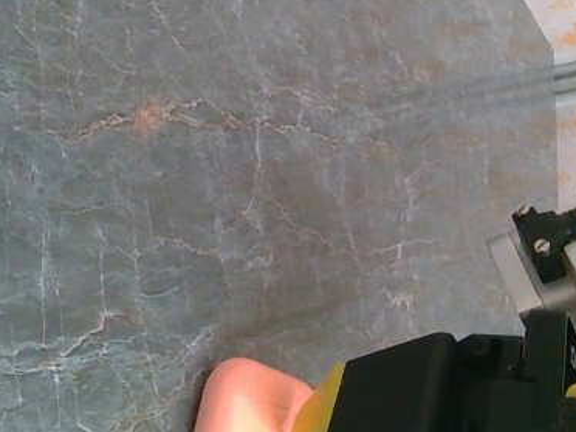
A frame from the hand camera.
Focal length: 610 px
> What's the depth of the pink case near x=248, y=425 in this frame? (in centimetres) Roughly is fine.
About 22cm from the camera.
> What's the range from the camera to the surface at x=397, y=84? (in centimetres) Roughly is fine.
I'd say 38cm.
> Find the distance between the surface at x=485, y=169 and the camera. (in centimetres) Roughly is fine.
It's 50cm away.
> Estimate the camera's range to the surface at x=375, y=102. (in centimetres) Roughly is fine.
Around 36cm.
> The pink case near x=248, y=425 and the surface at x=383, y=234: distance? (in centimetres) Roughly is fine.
16cm or so.
